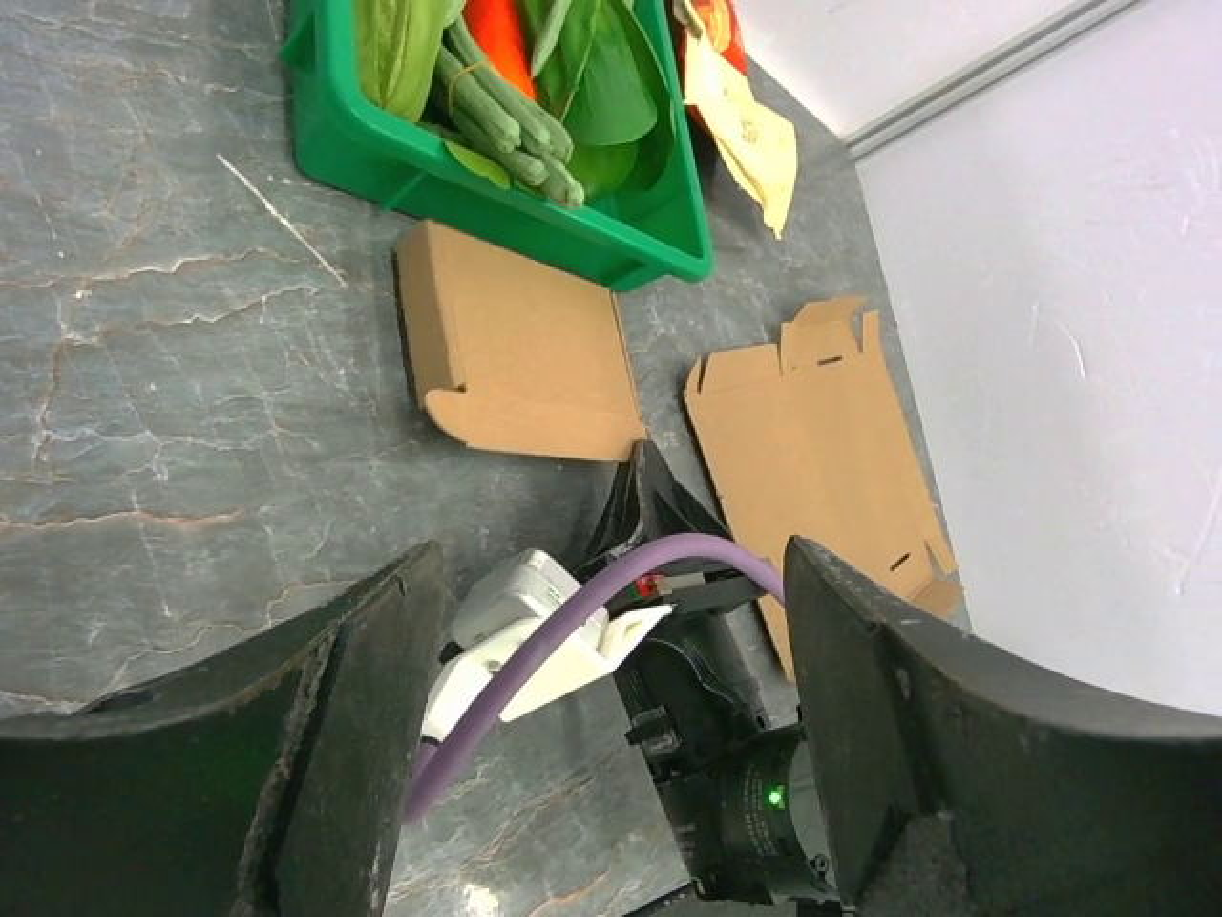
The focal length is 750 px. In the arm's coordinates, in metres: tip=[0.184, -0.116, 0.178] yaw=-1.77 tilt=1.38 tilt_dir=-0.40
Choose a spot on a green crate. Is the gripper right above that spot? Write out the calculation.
Green crate: pixel (634, 237)
Spot straight below the gripper: (254, 664)
Gap right in the image ≈ 0.129 m
Gap up in the image ≈ 0.230 m
Image right, in the arm's axes = (cos(yaw), sin(yaw)) = (cos(-1.77), sin(-1.77)) = (-0.198, -0.980)
Image up, in the arm's axes = (-sin(yaw), cos(yaw)) = (0.980, -0.198)
Move = gap right · image right + gap up · image up = 0.129 · (-0.198, -0.980) + 0.230 · (0.980, -0.198) = (0.200, -0.172) m
Goal = tip + move = (0.184, -0.116) + (0.200, -0.172) = (0.384, -0.288) m
Distance to move = √(0.200² + (-0.172)²) = 0.264 m
Lined up (within 0.02 m)? 0.264 ≥ 0.02, so no
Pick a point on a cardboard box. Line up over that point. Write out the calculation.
Cardboard box: pixel (520, 367)
Spot straight below the gripper: (254, 664)
Gap right in the image ≈ 0.086 m
Gap up in the image ≈ 0.146 m
Image right, in the arm's axes = (cos(yaw), sin(yaw)) = (cos(-1.77), sin(-1.77)) = (-0.198, -0.980)
Image up, in the arm's axes = (-sin(yaw), cos(yaw)) = (0.980, -0.198)
Move = gap right · image right + gap up · image up = 0.086 · (-0.198, -0.980) + 0.146 · (0.980, -0.198) = (0.126, -0.113) m
Goal = tip + move = (0.184, -0.116) + (0.126, -0.113) = (0.310, -0.229) m
Distance to move = √(0.126² + (-0.113)²) = 0.169 m
Lined up before the move (within 0.02 m)? 0.169 ≥ 0.02, so no
